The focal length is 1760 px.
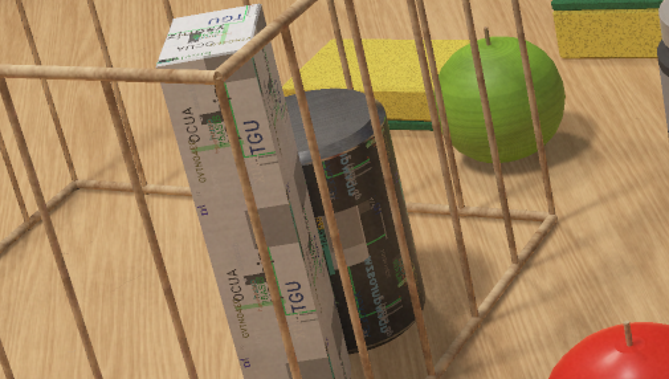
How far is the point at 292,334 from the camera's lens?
76.3 cm

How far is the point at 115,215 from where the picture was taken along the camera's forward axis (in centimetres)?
102.6

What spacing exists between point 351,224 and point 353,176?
2.3 centimetres

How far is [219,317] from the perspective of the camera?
35.31 inches

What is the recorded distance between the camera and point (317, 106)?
83.0 cm

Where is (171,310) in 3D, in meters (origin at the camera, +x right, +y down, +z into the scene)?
(-0.066, 0.049, 0.712)

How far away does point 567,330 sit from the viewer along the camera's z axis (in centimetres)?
81.8

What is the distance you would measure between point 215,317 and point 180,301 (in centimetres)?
3.0

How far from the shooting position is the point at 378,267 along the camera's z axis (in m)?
0.820

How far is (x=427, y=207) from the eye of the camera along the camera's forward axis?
94.2 cm

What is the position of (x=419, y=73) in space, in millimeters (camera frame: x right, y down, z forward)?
(50, -69, 1043)

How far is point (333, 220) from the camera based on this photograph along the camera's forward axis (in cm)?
71.3
